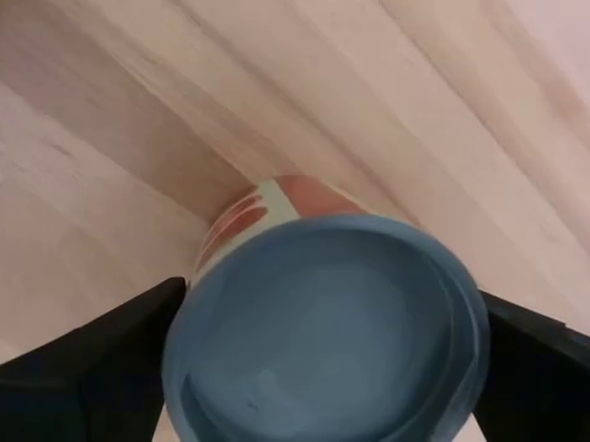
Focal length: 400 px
1. Could you estimate how far the bluish-grey lid @ (325, 332) is from the camera (centimeters)? No need to be exact.
9 centimetres
2. At what distance from the camera does the spot at pixel (54, 111) appear (centimeters)? No need to be exact.
11 centimetres
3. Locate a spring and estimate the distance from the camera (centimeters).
No spring in view
4. Find the real distance, not the image one, between the spot at pixel (553, 92) and the spot at pixel (577, 25). Measure in centimeters. No need to be exact.
2 centimetres
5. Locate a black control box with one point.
Black control box not found
